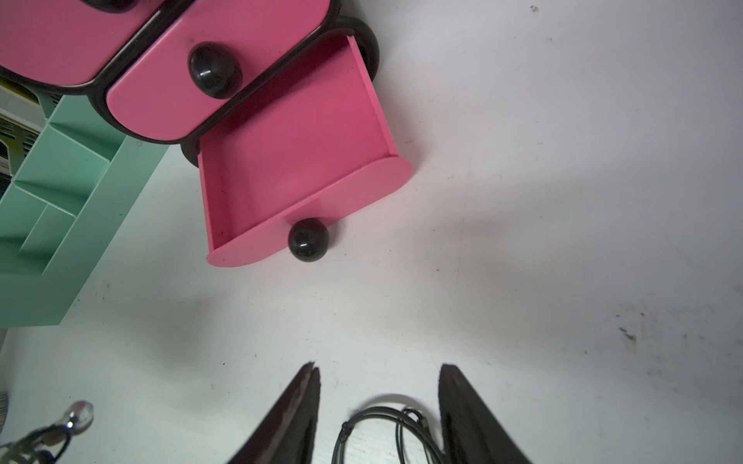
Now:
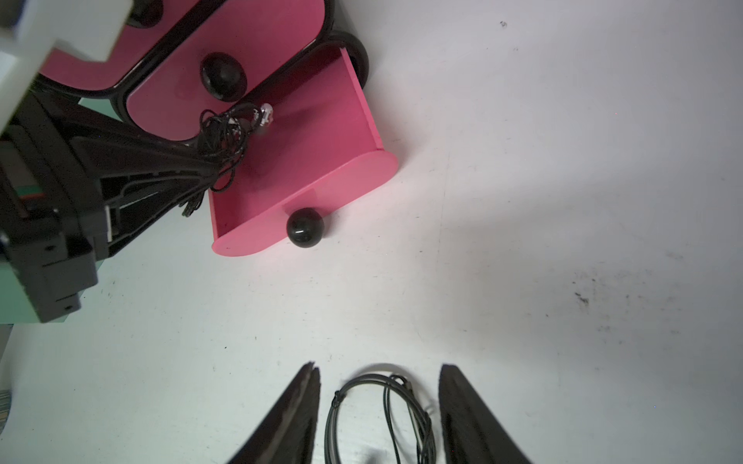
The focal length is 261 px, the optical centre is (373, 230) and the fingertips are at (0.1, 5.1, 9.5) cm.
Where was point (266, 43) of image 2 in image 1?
[263, 30]
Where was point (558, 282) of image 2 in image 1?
[599, 313]
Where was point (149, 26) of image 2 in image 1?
[123, 10]
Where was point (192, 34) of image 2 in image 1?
[178, 21]
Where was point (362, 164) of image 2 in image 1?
[372, 172]
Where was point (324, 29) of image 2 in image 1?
[330, 15]
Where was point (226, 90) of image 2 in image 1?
[219, 85]
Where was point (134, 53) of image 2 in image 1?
[111, 43]
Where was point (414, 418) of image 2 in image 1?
[430, 458]
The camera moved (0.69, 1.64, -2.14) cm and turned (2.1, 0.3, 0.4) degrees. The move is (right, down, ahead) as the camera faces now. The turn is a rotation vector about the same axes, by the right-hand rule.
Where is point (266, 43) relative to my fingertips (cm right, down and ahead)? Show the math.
Same point in image 1: (263, 30)
Lens distortion: small
With the camera's turn undone = (263, 30) rotated by (-2.1, -0.3, -0.4) degrees = (263, 45)
Disparity in x = 263 - 266 = -3 px, too small to triangulate
Depth ≈ 19.6 cm
Right of the camera ≈ -8.1 cm
Down from the camera ≈ -13.2 cm
Offset = (right, down, depth) - fingertips = (-8.1, -13.2, 19.6) - (0.1, 5.1, 9.5) = (-8.2, -18.3, 10.1) cm
Between the fingers? no
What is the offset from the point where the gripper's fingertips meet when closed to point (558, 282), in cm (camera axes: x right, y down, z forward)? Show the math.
Same point in image 1: (599, 313)
Lens distortion: small
With the camera's turn undone = (599, 313) rotated by (-2.1, -0.3, -0.4) degrees = (600, 322)
Disparity in x = 600 - 558 = 42 px
Pixels from centre = 600 - 373 = 227 px
Depth = (focal length · move right - pixels from centre · move ahead) / disparity = (261 · 0.69 - 227 · (-2.14)) / 42 = (180.09 - (-485.78)) / 42 = 665.87 / 42 = 15.9 cm
Right of the camera ≈ 11.3 cm
Down from the camera ≈ 3.0 cm
Offset = (right, down, depth) - fingertips = (11.3, 3.0, 15.9) - (0.1, 5.1, 9.5) = (11.2, -2.1, 6.4) cm
Between the fingers? no
